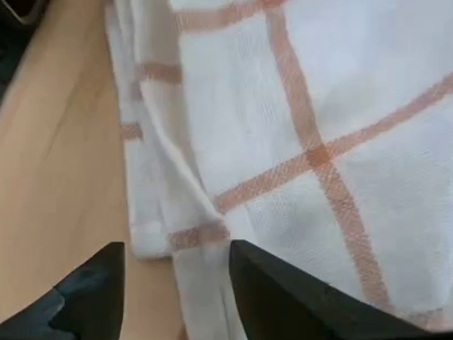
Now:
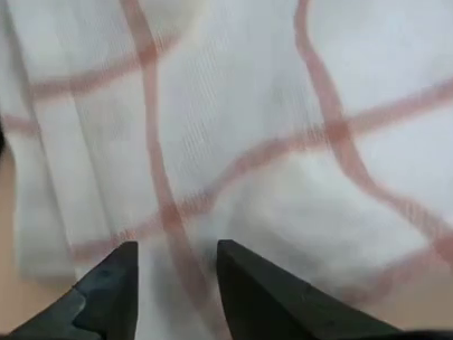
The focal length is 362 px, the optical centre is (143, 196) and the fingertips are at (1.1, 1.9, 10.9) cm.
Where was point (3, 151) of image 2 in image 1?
[31, 46]
